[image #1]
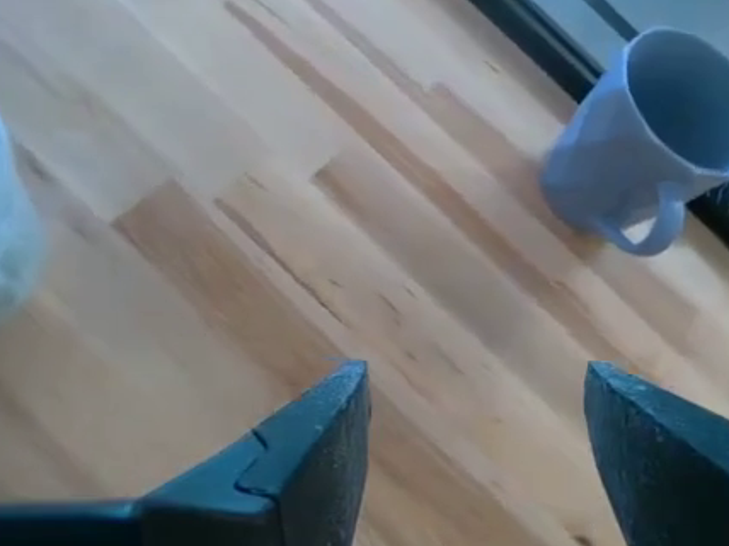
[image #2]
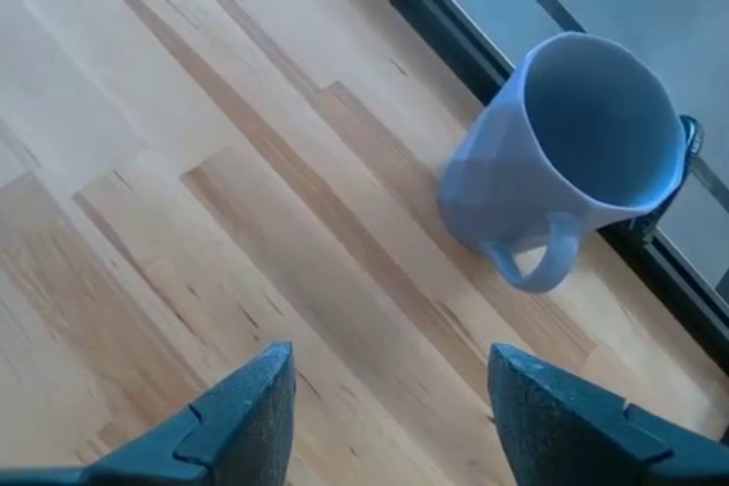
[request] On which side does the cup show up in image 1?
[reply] right
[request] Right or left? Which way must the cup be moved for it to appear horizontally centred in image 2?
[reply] left
